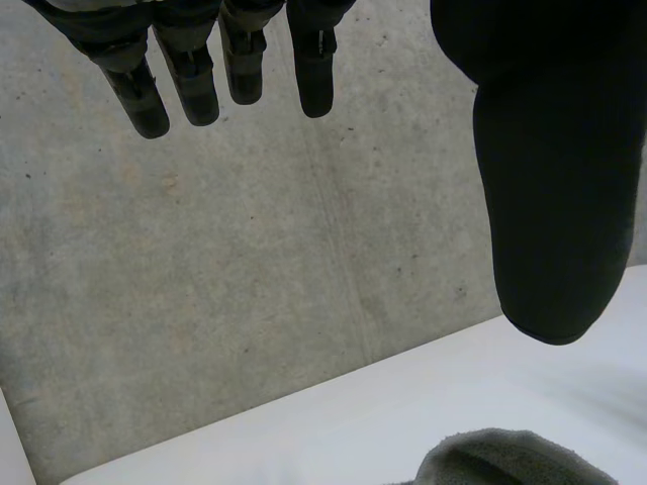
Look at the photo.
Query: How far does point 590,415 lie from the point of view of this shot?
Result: 42.9 cm
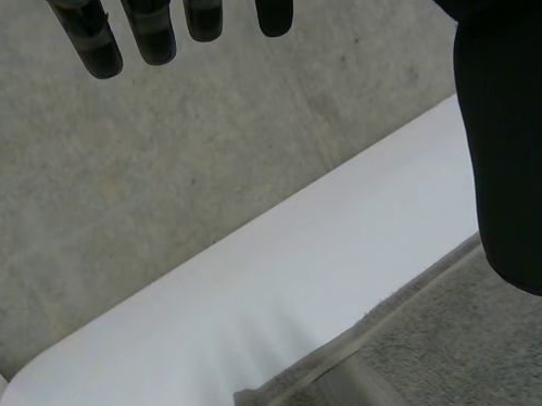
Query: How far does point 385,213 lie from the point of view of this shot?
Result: 48.9 cm
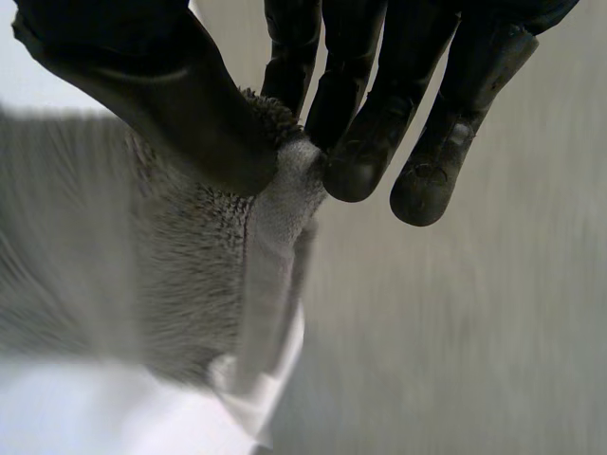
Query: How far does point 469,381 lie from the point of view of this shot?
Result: 63.8 cm
